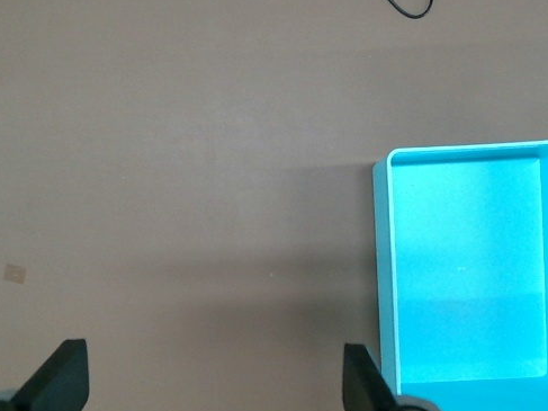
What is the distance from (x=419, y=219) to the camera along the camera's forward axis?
1.946 ft

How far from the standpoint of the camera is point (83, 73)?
571 millimetres

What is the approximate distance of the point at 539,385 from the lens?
23.18 inches

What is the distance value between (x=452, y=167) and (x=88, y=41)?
0.52 metres

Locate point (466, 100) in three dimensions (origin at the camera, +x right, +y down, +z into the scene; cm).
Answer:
(25.5, -14.0, 58.9)

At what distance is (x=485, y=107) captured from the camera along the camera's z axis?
591mm

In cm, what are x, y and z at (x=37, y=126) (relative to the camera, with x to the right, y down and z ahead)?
(-32.3, -10.8, 57.1)

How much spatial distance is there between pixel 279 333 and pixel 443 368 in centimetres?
22.6

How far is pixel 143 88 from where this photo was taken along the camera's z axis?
1.884ft

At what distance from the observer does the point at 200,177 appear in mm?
582

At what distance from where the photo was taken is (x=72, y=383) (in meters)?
0.13

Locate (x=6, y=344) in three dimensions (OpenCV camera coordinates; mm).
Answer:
(-371, 192, 582)

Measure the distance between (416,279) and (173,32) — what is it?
1.529 feet

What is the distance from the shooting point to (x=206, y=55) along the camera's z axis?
0.57m

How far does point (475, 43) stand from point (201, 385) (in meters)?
0.59

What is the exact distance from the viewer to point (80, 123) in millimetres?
573

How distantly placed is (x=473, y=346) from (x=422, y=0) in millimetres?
467

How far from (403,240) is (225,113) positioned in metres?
0.29
